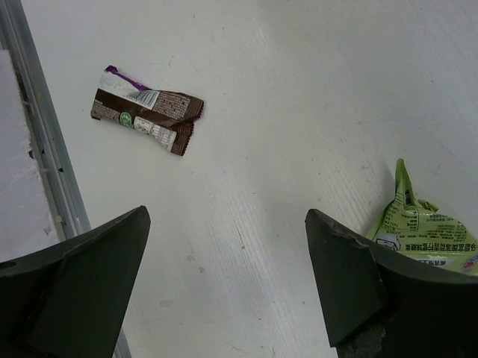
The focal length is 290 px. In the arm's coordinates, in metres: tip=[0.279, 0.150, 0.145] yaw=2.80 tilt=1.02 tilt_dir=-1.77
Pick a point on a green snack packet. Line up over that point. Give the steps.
Green snack packet: pixel (411, 229)
Where the gripper would land: (264, 217)
Error right in the picture ~ 0.115 m
Error up in the picture ~ -0.009 m
Picture right, in the arm's axes = (cos(yaw), sin(yaw)) = (cos(2.80), sin(2.80)) = (-0.942, 0.335)
Picture up, in the arm's axes = (-sin(yaw), cos(yaw)) = (-0.335, -0.942)
Move = error right * picture right + error up * picture up = 0.115 * (-0.942, 0.335) + (-0.009) * (-0.335, -0.942) = (-0.105, 0.047) m
New position = tip + move = (0.279, 0.150) + (-0.105, 0.047) = (0.174, 0.197) m
Distance to move = sqrt((-0.105)**2 + 0.047**2) = 0.115 m
Lined up before the move (within 0.02 m)? 0.115 >= 0.02, so no
